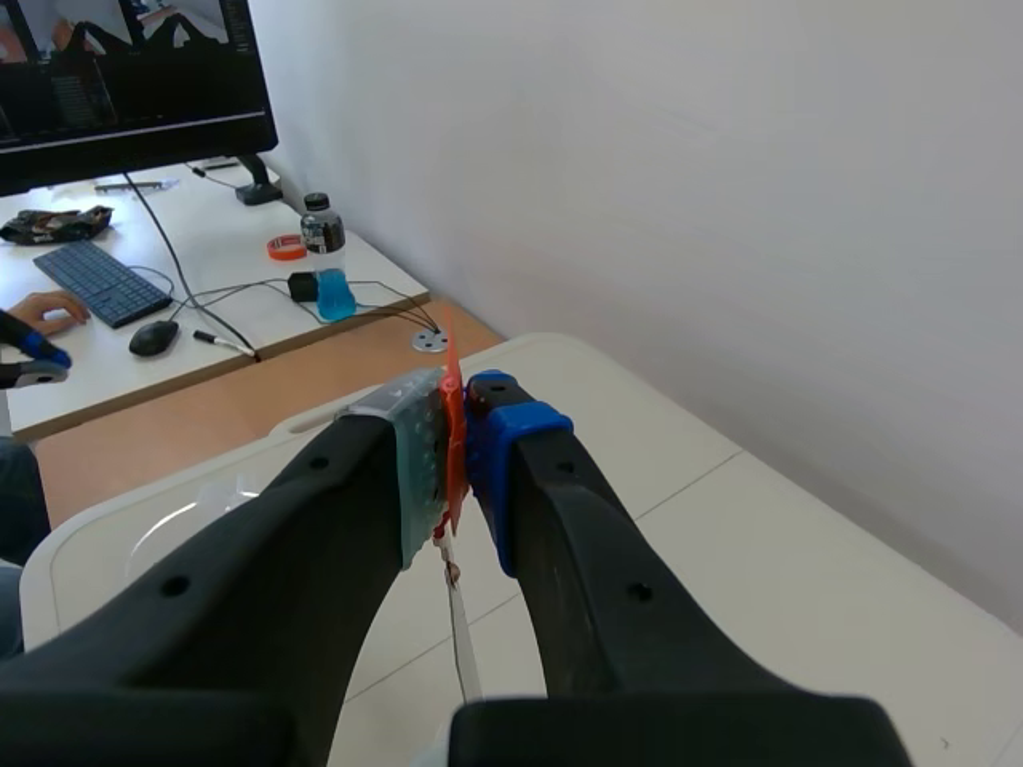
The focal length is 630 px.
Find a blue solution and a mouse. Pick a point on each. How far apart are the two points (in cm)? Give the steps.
Blue solution: at (336, 302), depth ≈ 113.0 cm
Mouse: at (154, 336), depth ≈ 105.7 cm
Offset across the image ≈ 29.9 cm
Depth offset = 113.0 − 105.7 = 7.3 cm
Straight-line distance = √(offset across the image² + depth offset²) = √(29.9² + 7.3²) = 30.8 cm
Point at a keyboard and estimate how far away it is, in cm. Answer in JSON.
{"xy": [115, 294], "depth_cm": 118.5}
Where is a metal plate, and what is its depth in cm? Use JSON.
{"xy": [427, 342], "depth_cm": 109.0}
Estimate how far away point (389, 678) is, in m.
0.396
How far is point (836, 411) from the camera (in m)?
0.631
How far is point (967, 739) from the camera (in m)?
0.366
